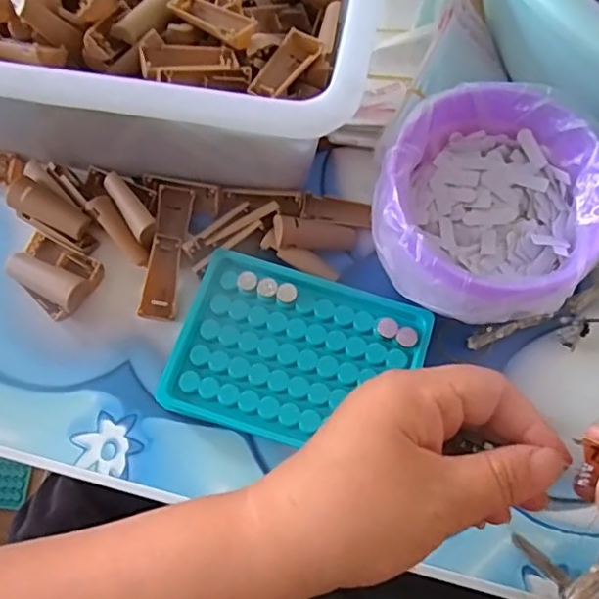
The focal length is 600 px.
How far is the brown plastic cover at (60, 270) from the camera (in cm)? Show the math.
Edges: (28, 241), (86, 299)
Real size ≈ 4.8 cm
Size in pixels = √((86 − 28)² + (299 − 241)²) = 82 px
Depth = focal length × real size ÷ size in pixels = 600 × 4.8 ÷ 82 = 35.1 cm
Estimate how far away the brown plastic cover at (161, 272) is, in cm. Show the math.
Edges: (171, 238), (154, 319)
Real size ≈ 4.9 cm
Size in pixels = √((171 − 154)² + (319 − 238)²) = 83 px
Depth = focal length × real size ÷ size in pixels = 600 × 4.9 ÷ 83 = 35.4 cm
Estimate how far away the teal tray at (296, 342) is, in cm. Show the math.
Edges: (194, 297), (420, 367)
Real size ≈ 13.4 cm
Size in pixels = √((420 − 194)² + (367 − 297)²) = 237 px
Depth = focal length × real size ÷ size in pixels = 600 × 13.4 ÷ 237 = 33.9 cm
